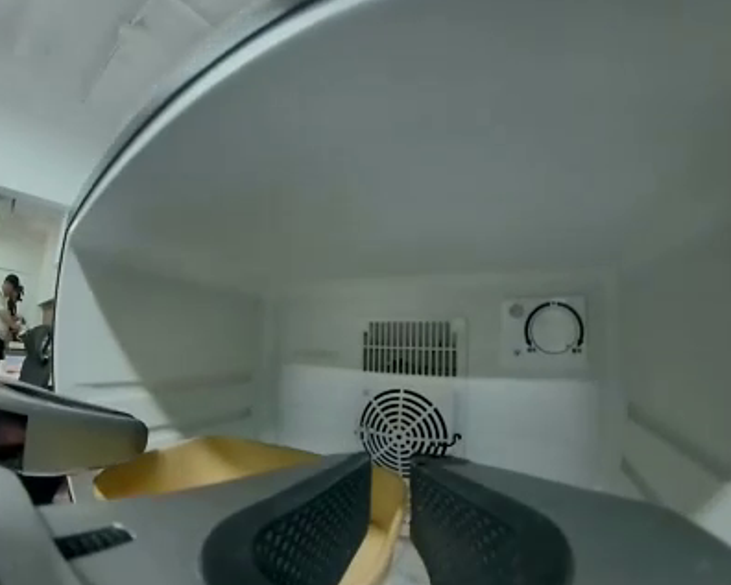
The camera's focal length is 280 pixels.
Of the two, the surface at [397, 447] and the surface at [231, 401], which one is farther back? surface at [231, 401]
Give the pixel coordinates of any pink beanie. pink beanie not visible
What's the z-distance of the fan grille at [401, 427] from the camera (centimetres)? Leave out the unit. 21.6
